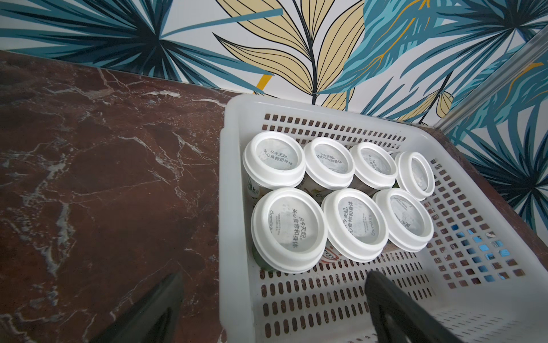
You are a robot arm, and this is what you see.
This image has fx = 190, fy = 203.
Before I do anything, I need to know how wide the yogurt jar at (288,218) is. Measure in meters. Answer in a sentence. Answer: It's about 0.068 m across.
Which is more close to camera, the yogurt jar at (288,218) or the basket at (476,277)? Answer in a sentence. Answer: The yogurt jar is nearer.
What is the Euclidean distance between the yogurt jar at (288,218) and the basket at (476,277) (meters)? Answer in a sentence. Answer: That's roughly 0.281 m.
